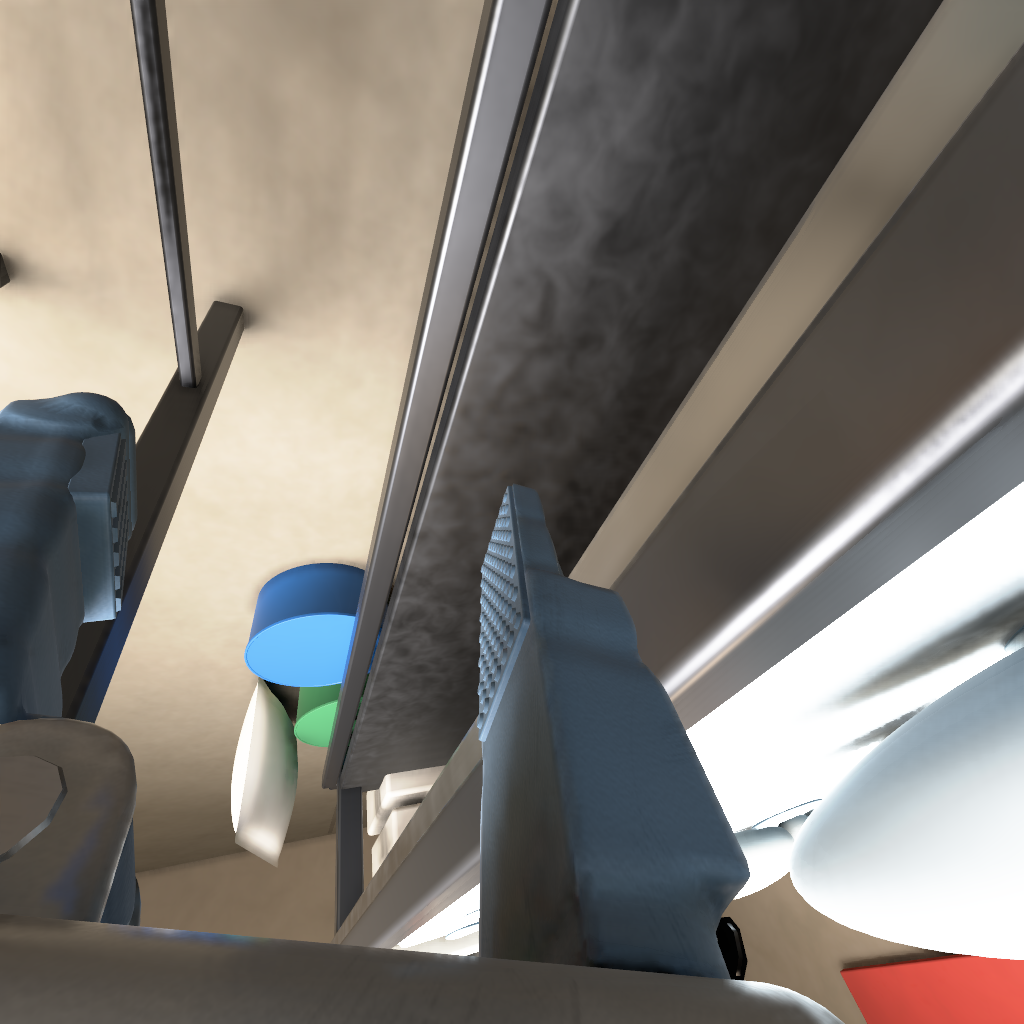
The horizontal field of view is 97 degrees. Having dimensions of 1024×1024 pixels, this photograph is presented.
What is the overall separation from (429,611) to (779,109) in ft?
3.372

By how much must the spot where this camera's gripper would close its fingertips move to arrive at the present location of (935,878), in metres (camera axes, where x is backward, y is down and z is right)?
(-0.028, 0.135, 0.168)

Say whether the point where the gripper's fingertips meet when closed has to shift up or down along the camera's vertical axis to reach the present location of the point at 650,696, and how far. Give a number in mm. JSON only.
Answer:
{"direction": "down", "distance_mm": 22}

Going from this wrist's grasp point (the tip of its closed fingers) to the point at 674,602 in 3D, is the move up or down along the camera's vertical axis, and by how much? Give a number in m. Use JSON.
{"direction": "down", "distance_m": 0.025}

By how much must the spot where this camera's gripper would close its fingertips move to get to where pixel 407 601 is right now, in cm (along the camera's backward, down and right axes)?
(-87.9, 19.8, -23.0)

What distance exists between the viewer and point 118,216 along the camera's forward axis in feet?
2.422

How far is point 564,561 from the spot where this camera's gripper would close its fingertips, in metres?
0.937

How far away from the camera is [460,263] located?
0.609 m

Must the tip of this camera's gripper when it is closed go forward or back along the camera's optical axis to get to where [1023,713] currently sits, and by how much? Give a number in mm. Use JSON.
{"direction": "forward", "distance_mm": 22}

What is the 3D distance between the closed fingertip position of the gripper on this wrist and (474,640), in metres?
1.132

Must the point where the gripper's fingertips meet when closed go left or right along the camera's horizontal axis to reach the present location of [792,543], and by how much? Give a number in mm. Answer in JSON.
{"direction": "right", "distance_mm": 77}

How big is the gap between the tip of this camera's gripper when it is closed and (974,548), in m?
0.171

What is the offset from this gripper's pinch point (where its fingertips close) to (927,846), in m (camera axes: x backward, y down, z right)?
(-0.033, 0.126, 0.169)

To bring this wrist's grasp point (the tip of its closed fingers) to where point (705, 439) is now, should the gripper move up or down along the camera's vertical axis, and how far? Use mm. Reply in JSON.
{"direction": "up", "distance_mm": 37}

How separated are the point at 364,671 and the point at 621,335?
3.638 feet

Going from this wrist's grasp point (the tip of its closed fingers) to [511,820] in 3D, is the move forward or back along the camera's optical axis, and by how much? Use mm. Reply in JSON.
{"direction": "back", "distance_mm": 83}

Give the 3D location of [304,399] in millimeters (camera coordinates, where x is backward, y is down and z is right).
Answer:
(-1030, -256, -473)

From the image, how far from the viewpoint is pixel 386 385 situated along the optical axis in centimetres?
105.5

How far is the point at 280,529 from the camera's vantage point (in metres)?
1.277

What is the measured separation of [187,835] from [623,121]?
3937 millimetres
